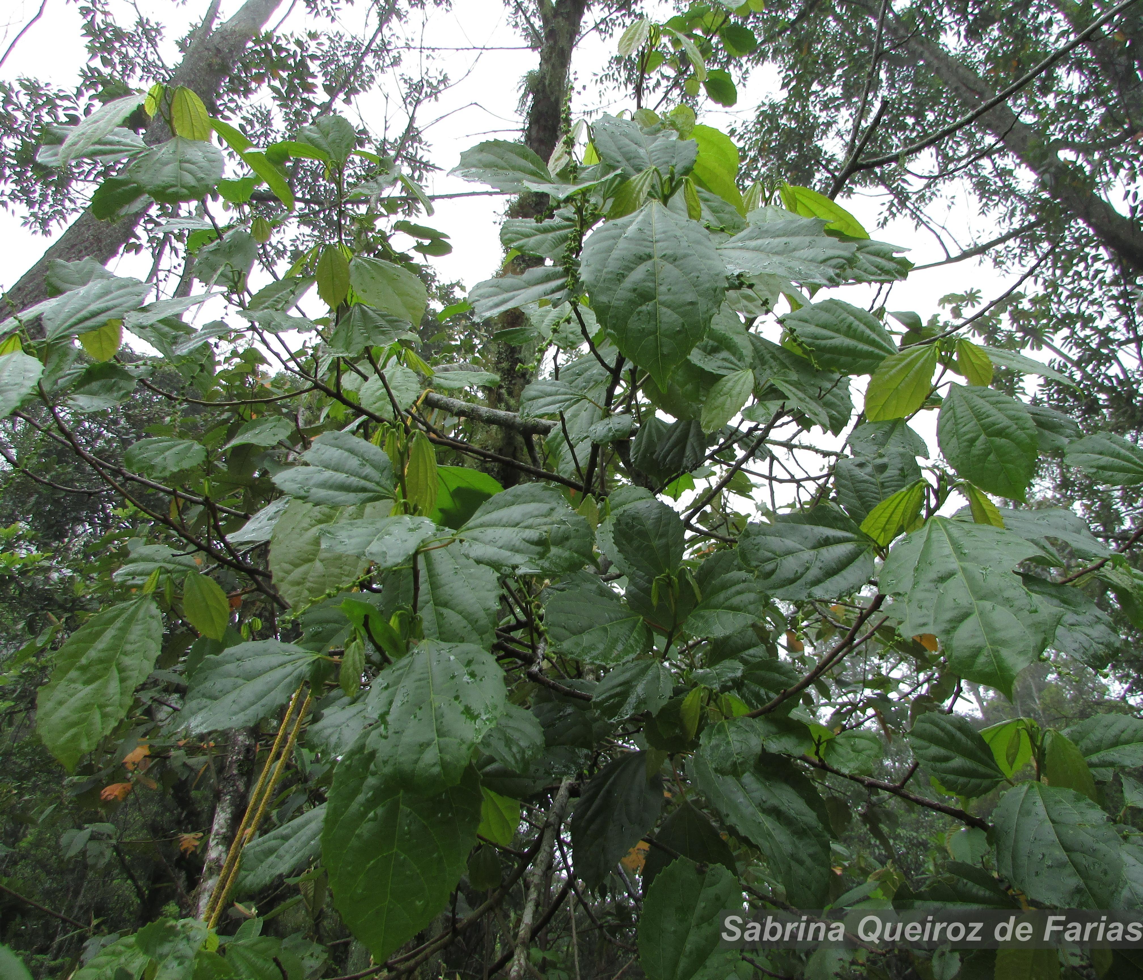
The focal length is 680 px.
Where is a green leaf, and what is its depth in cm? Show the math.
Location: (395, 848)
Opposite edges: (378, 726), (381, 962)
Size in pixels = √((381 − 378)² + (962 − 726)²) = 236 px
True size ≈ 16.0 cm
Distance = focal length × true size ÷ size in pixels = 680 × 16.0 ÷ 236 = 46.1 cm
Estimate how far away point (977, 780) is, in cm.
61.4
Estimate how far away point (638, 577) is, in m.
0.626
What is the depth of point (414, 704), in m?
0.443
